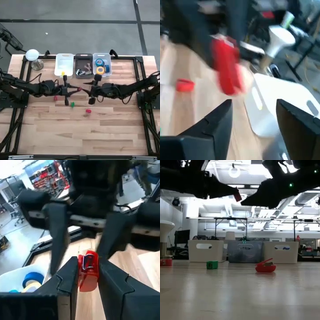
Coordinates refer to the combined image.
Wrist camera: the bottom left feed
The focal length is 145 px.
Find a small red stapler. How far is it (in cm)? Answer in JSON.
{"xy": [87, 276], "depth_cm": 9.3}
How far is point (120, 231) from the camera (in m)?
0.146
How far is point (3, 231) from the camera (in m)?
4.830
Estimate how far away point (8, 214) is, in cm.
497.8
